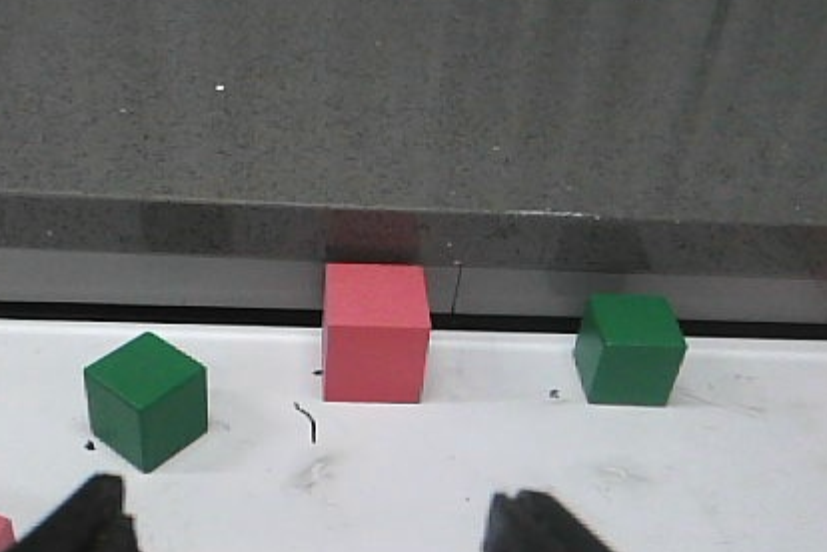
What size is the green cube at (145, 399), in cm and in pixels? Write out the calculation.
Real size ≈ 7.1 cm
Opposite edges: (97, 434), (198, 362)
Size in pixels = √((198 − 97)² + (434 − 362)²) = 124 px
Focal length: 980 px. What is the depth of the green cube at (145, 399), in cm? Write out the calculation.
Distance from the camera = focal length × real size ÷ size in pixels = 980 × 7.1 ÷ 124 = 56.1 cm
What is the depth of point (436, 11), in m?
0.826
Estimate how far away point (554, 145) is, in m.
0.655
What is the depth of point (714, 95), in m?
0.724
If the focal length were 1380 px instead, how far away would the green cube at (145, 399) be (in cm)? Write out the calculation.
Distance from the camera = focal length × real size ÷ size in pixels = 1380 × 7.1 ÷ 124 = 79.0 cm
